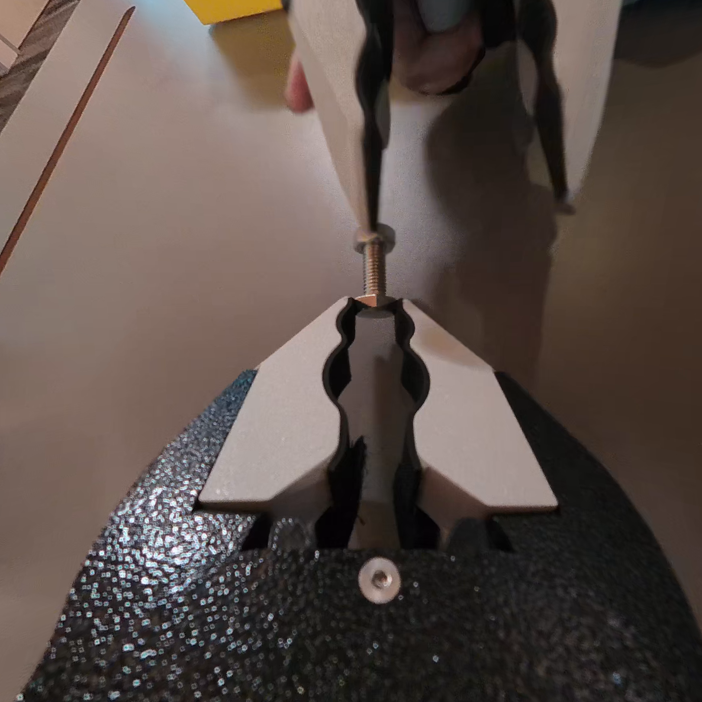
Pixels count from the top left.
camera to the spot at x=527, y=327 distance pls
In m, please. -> Roughly 0.136m from the viewpoint.
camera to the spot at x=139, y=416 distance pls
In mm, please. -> 208mm, roughly.
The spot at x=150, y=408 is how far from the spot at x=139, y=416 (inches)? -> 0.3in or so.
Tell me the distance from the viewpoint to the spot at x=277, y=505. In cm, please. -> That's 6.6cm.
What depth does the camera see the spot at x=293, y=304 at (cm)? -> Roughly 19.0cm from the viewpoint.
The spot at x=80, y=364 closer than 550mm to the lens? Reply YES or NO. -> YES
